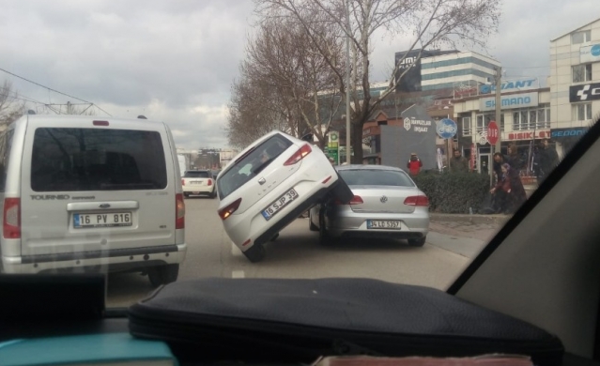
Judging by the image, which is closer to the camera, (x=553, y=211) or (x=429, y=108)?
(x=553, y=211)

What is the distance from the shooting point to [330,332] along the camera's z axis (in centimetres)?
169

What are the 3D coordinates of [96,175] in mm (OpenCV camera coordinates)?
(-2024, -79, 5970)

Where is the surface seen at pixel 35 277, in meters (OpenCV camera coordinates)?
(-1.05, 0.38, 2.39)

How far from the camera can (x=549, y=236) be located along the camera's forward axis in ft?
8.37

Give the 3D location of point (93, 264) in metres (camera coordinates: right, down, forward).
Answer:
(-1.99, 0.78, 5.80)

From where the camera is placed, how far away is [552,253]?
2.57 metres

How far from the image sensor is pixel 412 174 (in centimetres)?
1405

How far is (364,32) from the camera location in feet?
64.6

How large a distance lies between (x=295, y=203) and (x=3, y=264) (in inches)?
151

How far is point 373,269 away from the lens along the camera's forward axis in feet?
22.6

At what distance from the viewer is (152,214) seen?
6.38m

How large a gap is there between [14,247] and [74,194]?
2.35 feet

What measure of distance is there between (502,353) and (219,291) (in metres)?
0.92

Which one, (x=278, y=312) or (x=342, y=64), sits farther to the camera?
(x=342, y=64)

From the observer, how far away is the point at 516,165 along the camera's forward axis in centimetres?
324

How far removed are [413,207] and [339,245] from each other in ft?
4.11

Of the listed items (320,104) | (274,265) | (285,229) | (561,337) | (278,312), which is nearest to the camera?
(278,312)

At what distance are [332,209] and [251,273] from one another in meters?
2.31

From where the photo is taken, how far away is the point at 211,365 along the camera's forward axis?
150cm

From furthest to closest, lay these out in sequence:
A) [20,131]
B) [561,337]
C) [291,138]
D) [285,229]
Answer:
[285,229] > [291,138] > [20,131] > [561,337]

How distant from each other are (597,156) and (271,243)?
24.7 ft
